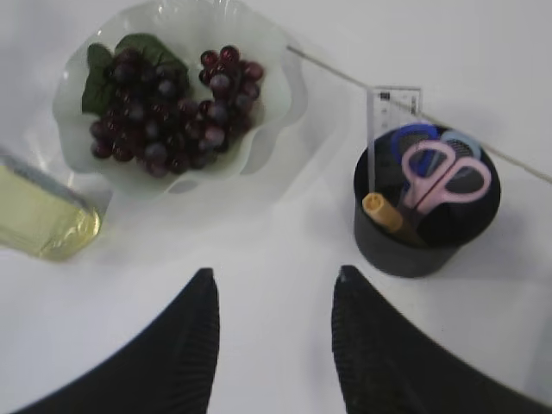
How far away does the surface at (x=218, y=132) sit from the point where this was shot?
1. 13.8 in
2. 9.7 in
1
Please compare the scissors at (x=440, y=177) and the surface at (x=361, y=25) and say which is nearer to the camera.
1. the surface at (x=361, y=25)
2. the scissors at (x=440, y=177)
2
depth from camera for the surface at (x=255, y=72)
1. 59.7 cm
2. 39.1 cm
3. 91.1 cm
2
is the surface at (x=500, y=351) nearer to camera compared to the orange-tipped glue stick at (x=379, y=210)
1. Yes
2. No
2
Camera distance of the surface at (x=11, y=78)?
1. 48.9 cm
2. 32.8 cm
1
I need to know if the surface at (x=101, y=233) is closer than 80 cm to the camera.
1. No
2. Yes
2
